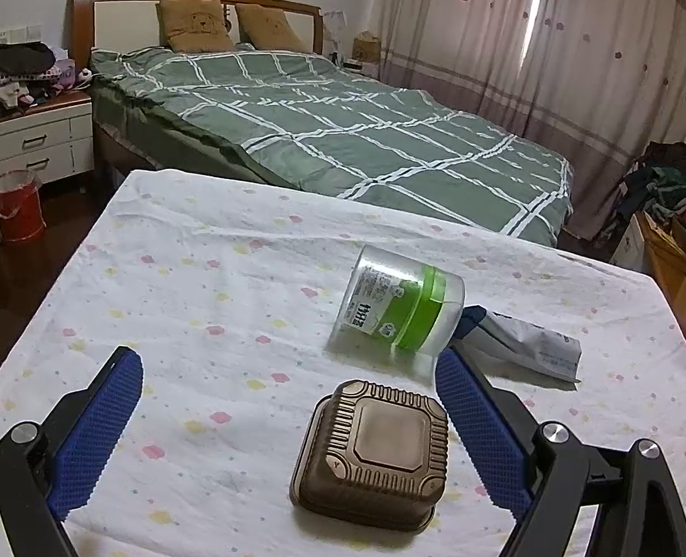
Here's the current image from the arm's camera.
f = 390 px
Q1. I'd like the distance from the camera to the point at [323, 49]. I need it in m. No need to be exact.
A1. 2.7

Q2. The point at [112, 152] and the point at [376, 78]: which of them is farther from the lens?
A2. point at [376, 78]

Q3. what is distance of the point at [535, 149] to the camera
I need it in m. No need to be exact.
A3. 1.8

Q4. Check: the point at [608, 316] nearer than 0.54 metres to camera?
A4. Yes.

Q5. Between the point at [457, 85] and the point at [608, 316], what's the distance, in m? No need to be exact.
A5. 3.0

Q6. Tell me the distance between the camera and the point at [457, 85]. I need it in m. No need to be exact.
A6. 2.8

Q7. How far is the point at [593, 233] from me, looking through this camera, in m? No need to be exact.
A7. 2.5

